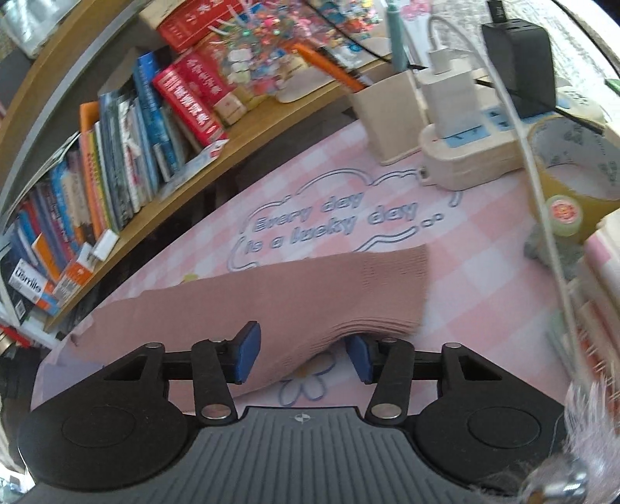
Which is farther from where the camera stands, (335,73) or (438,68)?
(335,73)

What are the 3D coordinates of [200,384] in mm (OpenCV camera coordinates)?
(-26, 32, 67)

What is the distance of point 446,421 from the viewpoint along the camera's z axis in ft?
0.161

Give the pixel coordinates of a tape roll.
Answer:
(574, 171)

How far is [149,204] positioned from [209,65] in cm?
23.4

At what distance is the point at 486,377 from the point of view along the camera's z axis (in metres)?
0.068

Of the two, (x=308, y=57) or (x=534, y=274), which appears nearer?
(x=534, y=274)

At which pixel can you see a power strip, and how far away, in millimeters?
(465,151), 151 millimeters

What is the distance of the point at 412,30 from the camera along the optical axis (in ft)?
0.717

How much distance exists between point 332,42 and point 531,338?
1.144 feet

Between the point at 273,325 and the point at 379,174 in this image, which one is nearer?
the point at 273,325

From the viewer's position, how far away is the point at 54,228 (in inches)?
15.54

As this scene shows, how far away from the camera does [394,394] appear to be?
0.204ft

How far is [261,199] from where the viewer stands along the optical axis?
301mm

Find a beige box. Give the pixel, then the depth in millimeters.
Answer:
(391, 116), 193 millimeters

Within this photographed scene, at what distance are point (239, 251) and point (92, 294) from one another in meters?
0.548

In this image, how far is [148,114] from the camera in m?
0.327

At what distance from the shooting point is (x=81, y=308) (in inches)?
21.59

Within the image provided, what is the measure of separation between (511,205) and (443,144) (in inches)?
2.35

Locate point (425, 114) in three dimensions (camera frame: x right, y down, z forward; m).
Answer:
(0.099, -0.115, 0.193)
